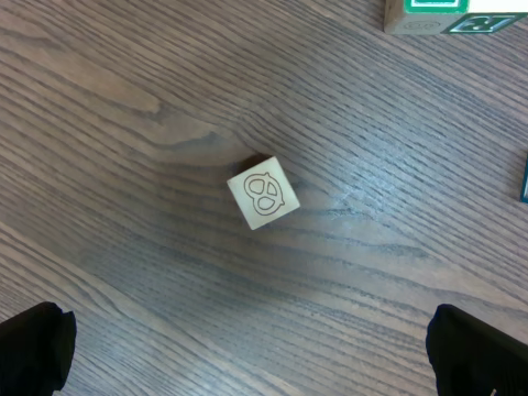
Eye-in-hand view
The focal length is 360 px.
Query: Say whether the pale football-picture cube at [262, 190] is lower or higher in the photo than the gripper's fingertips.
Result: higher
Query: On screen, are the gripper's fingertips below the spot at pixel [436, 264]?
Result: yes
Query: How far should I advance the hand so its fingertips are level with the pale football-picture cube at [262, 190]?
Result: 10.2 cm
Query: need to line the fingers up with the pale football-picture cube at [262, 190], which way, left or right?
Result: right
